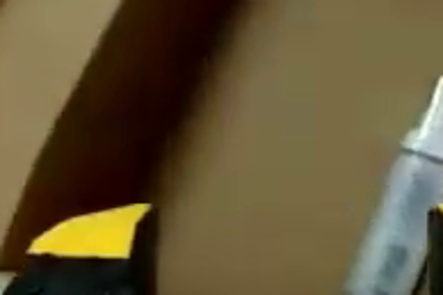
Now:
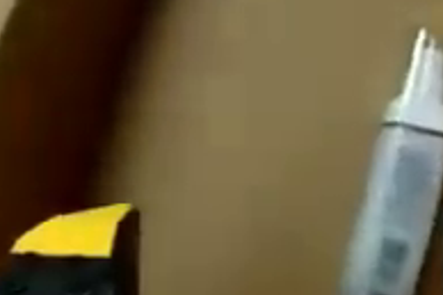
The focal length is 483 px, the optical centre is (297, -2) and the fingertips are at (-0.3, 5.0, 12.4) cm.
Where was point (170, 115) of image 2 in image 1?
[221, 137]
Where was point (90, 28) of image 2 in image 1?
[162, 55]
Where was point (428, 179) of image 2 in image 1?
[433, 199]
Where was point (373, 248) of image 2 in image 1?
[382, 252]
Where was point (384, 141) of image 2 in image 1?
[399, 165]
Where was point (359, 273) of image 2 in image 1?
[368, 273]
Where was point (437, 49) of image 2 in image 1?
out of view
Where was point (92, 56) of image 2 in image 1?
[161, 78]
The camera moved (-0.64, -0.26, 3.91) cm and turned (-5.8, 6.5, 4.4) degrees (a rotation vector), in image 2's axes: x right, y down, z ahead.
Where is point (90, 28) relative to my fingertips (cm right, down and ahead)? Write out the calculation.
In image 1: (162, 55)
Lens distortion: too large to triangulate
Estimated depth ≈ 17.3 cm
Right of the camera ≈ -8.0 cm
Down from the camera ≈ 1.2 cm
From the fingertips = (right, down, depth) - fingertips = (-8.0, 1.2, 17.3) - (-0.3, 5.0, 12.4) = (-7.7, -3.8, 4.9) cm
Between the fingers? no
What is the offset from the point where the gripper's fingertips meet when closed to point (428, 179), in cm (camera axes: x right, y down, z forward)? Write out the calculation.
In image 1: (433, 199)
Lens distortion: too large to triangulate
Estimated depth ≈ 16.4 cm
Right of the camera ≈ 4.8 cm
Down from the camera ≈ 6.6 cm
From the fingertips = (right, down, depth) - fingertips = (4.8, 6.6, 16.4) - (-0.3, 5.0, 12.4) = (5.1, 1.6, 4.0) cm
Between the fingers? no
